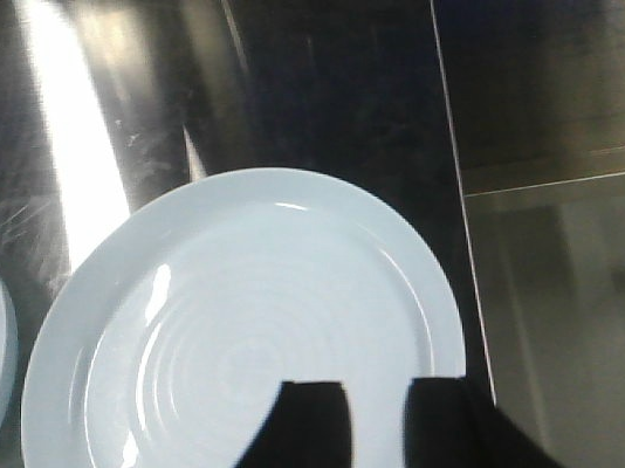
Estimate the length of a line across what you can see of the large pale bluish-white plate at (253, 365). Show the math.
Physical size ≈ 18.4 cm
Edges: (29, 365), (464, 365)
Apparent size = 464 − 29 = 435 px
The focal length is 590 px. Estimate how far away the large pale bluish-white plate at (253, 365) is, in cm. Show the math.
Depth = focal length × physical size ÷ apparent size = 590 × 18.4 ÷ 435 = 25.0 cm
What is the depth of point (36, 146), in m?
0.34
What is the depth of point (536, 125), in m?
0.78
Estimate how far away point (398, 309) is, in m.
0.25
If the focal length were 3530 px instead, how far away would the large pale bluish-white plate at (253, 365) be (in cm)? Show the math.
Depth = focal length × physical size ÷ apparent size = 3530 × 18.4 ÷ 435 = 149.3 cm
